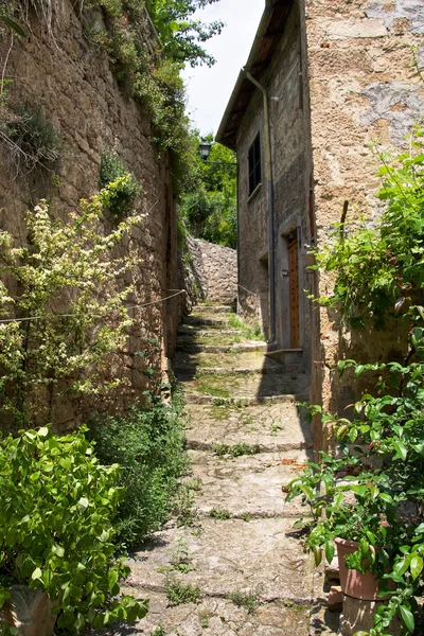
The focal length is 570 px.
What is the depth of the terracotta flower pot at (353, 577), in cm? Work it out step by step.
Edges: (353, 542), (361, 600)
Physical size ~ 26.2 cm
Size in the image = sqrt((361 - 353)**2 + (600 - 542)**2) = 59 px
Depth = focal length * physical size / size in the image = 570 * 26.2 / 59 = 253.1 cm
